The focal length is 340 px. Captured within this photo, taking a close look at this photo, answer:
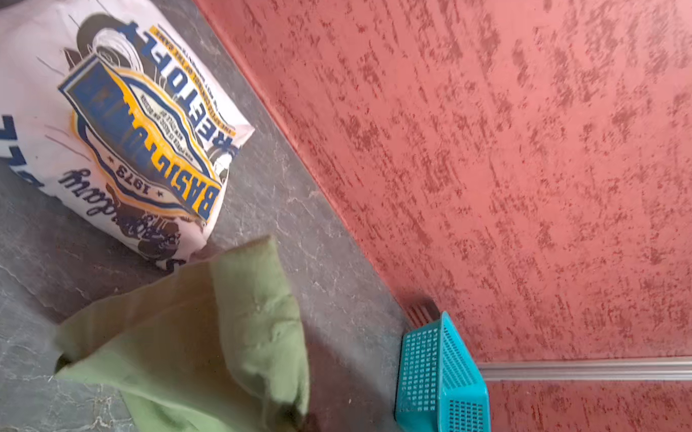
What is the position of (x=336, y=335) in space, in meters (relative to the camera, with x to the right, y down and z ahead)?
(-0.020, 0.196, 0.587)

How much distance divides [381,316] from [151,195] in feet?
1.868

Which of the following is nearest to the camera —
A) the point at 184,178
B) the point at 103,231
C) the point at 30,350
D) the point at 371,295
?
the point at 30,350

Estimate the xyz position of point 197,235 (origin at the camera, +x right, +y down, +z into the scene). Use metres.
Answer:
(-0.148, 0.018, 0.319)

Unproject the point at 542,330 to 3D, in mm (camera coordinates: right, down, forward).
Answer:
(453, 255, 865)

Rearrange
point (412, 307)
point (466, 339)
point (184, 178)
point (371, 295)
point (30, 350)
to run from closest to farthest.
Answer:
1. point (30, 350)
2. point (184, 178)
3. point (371, 295)
4. point (412, 307)
5. point (466, 339)

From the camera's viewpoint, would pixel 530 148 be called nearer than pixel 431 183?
Yes

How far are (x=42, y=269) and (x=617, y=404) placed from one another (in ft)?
3.662

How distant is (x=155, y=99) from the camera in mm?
334

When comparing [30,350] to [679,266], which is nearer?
[30,350]

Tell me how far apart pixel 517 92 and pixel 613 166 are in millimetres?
184

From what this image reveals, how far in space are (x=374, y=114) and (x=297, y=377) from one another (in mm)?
522

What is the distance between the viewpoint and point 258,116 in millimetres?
541

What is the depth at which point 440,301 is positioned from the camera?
862mm

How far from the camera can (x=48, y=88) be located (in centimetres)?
23.8

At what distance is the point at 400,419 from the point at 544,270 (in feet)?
1.306

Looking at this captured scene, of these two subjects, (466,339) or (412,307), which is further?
(466,339)

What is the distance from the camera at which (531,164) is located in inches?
23.06

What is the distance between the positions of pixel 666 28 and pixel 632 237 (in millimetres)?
323

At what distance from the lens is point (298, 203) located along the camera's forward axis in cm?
58.4

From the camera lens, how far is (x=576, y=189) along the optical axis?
0.601 metres

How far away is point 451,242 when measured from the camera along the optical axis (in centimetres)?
72.4

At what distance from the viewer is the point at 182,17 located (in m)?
0.447
